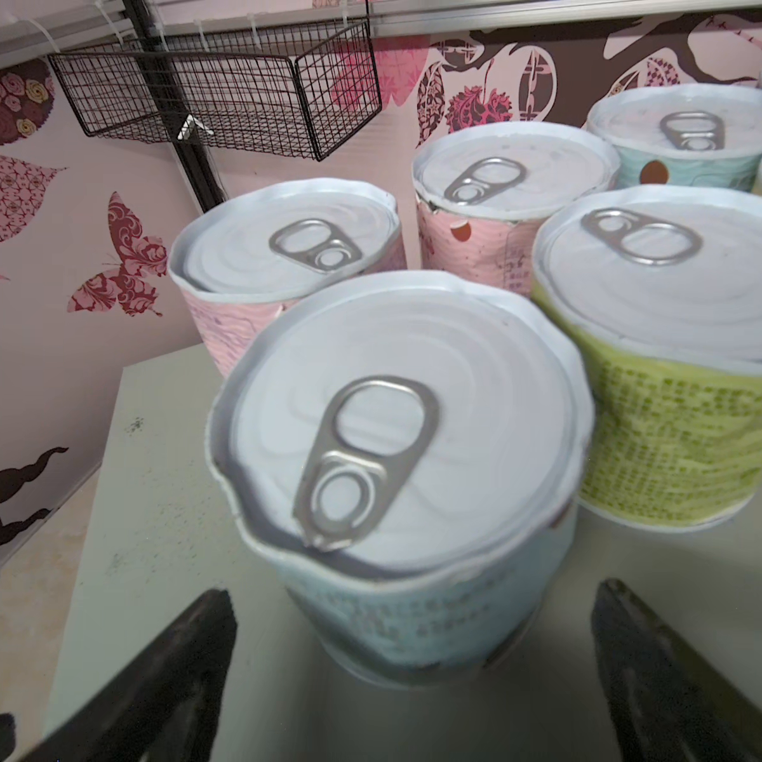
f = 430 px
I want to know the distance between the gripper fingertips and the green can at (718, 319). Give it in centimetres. The gap between the jaw tips and the green can at (718, 319) is about 9 centimetres.
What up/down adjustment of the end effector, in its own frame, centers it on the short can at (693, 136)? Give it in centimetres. For the arm to point straight at the short can at (693, 136), its up/down shift in the gripper frame is 9 centimetres up.
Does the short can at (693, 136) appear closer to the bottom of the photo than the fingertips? No.
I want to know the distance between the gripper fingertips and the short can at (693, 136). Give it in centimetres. The gap between the jaw tips and the short can at (693, 136) is about 18 centimetres.
